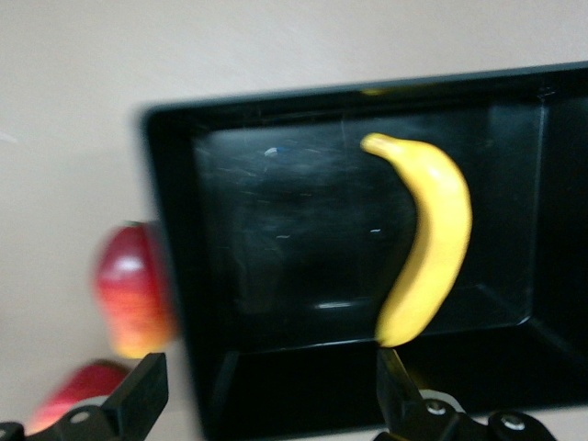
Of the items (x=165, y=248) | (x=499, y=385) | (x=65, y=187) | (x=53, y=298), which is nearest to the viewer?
(x=165, y=248)

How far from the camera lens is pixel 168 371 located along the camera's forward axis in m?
0.357

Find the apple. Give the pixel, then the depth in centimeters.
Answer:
(133, 289), 27.5 centimeters

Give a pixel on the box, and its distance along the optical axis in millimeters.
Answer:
(367, 257), 334 millimeters

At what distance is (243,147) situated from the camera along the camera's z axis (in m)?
0.304

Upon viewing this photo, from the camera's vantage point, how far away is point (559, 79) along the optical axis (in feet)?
0.760

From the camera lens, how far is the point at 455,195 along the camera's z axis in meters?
0.283

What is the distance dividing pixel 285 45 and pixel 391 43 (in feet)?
0.285

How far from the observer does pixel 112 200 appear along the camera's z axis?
12.38 inches

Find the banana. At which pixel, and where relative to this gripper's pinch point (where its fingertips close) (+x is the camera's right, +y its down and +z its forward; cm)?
(427, 243), offset (12.0, -4.6, 13.4)

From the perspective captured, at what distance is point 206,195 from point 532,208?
29.7cm

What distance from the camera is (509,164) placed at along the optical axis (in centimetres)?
31.6

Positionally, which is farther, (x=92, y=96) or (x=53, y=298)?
(x=53, y=298)

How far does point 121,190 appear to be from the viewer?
313 millimetres

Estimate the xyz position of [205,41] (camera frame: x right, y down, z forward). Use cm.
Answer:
(-7.3, -14.7, 28.4)

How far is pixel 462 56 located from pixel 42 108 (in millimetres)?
351

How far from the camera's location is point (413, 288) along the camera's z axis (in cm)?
30.5

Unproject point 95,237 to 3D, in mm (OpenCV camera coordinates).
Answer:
(-184, 12, 322)

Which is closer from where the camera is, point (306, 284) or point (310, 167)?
point (310, 167)

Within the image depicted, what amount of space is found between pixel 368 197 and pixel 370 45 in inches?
4.93
